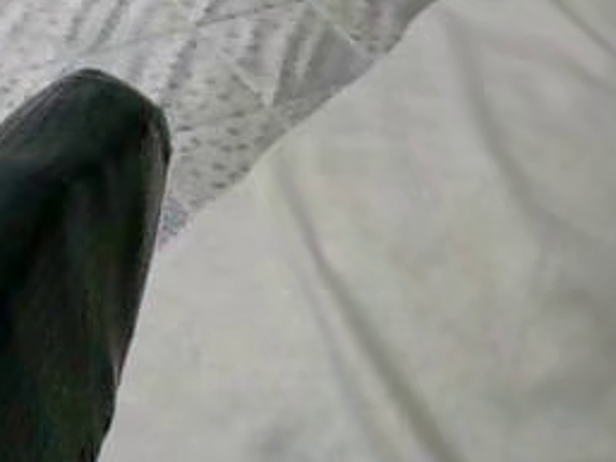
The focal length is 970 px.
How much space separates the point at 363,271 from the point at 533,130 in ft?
0.37

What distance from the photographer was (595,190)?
1.379 feet

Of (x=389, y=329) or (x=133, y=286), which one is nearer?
(x=133, y=286)

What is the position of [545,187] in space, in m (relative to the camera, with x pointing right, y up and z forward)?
(0.104, 0.018, 0.422)

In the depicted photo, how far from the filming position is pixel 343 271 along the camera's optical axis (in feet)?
1.32

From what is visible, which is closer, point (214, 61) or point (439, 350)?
point (439, 350)

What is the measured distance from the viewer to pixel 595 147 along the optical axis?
43.7cm

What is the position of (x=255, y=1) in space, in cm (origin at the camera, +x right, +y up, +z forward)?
(-4.1, 18.2, 76.5)

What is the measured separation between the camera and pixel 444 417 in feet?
1.18

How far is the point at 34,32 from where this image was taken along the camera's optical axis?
28.04 inches

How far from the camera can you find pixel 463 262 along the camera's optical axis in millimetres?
399

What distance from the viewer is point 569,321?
1.246 feet

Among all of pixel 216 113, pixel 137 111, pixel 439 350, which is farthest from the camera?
pixel 216 113

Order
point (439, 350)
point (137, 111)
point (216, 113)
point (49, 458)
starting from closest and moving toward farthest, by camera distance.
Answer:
point (49, 458), point (137, 111), point (439, 350), point (216, 113)

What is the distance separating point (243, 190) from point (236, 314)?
0.09 m

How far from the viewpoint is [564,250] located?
0.40 meters

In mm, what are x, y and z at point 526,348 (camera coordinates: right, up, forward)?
(83, -44, 373)

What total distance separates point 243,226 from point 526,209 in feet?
0.42

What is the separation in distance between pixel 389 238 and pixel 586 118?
119 millimetres

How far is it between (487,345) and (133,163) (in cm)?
29.8

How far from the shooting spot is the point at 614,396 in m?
0.36

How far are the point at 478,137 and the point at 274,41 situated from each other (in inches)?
12.57

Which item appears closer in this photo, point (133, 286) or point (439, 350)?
point (133, 286)
